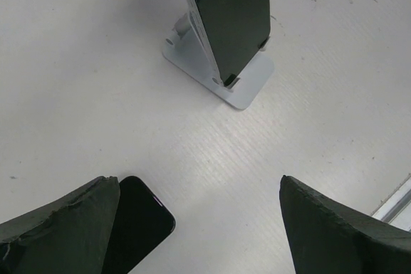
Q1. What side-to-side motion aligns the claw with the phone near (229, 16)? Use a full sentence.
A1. The left/right gap between the gripper fingers and the phone near (229, 16) measures 2.1 centimetres right.

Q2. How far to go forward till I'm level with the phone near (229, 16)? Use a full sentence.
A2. In the pointing direction, the distance still to close between the jaws and the phone near (229, 16) is 12.5 centimetres.

